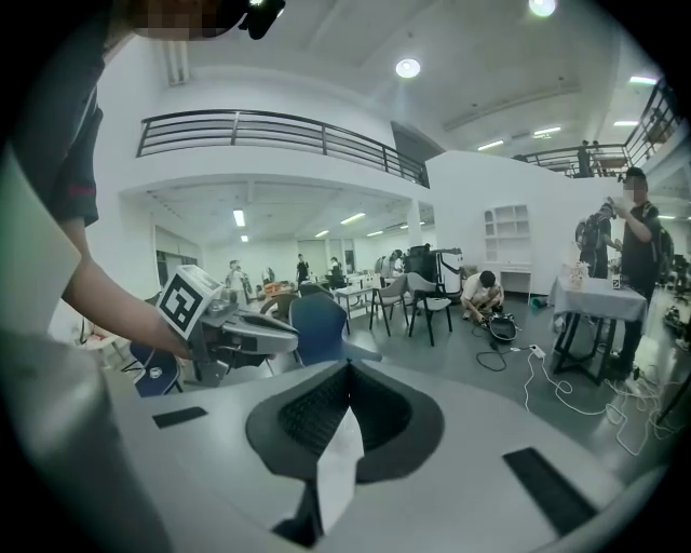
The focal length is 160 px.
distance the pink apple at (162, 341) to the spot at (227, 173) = no pink apple visible
sensor-to-railed mezzanine gallery at (269, 136) distance = 234 cm
